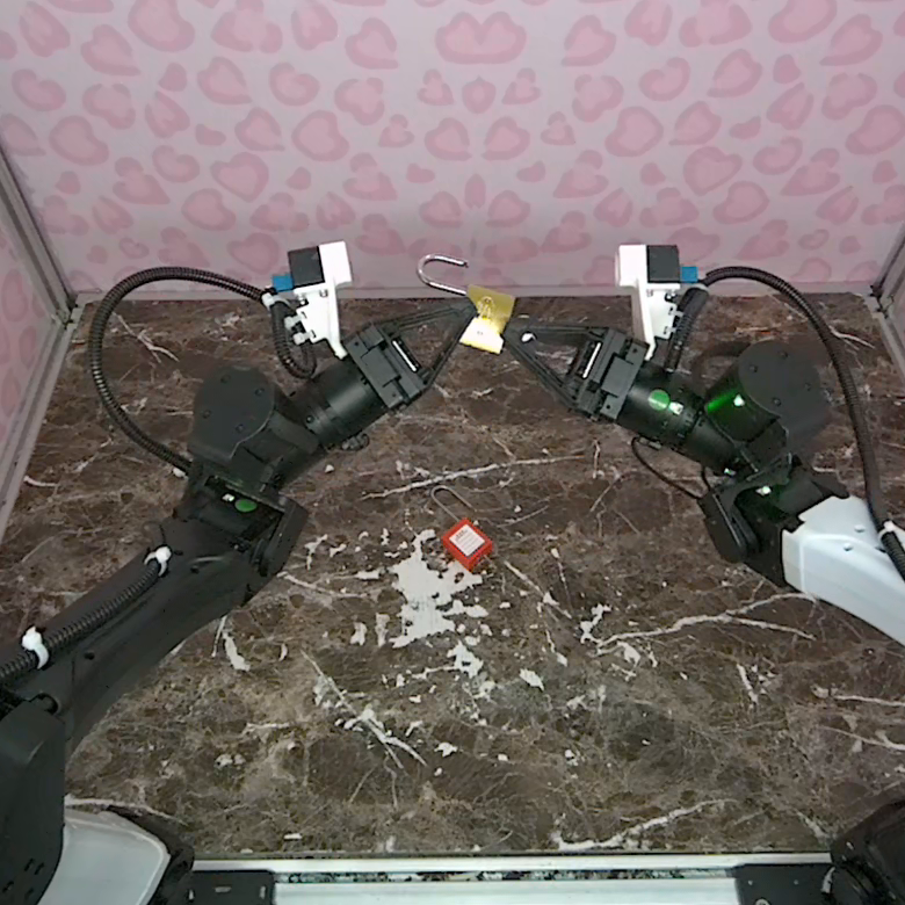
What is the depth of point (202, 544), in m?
0.582
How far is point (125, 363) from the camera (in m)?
1.158
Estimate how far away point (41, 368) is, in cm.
121.5
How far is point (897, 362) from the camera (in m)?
1.173
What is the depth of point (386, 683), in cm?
88.3
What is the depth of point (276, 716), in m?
0.864
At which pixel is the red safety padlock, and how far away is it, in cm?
(465, 542), 96.0 cm
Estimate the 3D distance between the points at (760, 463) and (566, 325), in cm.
16.6
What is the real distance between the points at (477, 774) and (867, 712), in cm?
39.2
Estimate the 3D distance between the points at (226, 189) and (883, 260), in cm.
92.2
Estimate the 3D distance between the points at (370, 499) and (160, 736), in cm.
33.1
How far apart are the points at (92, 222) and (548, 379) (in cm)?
78.9
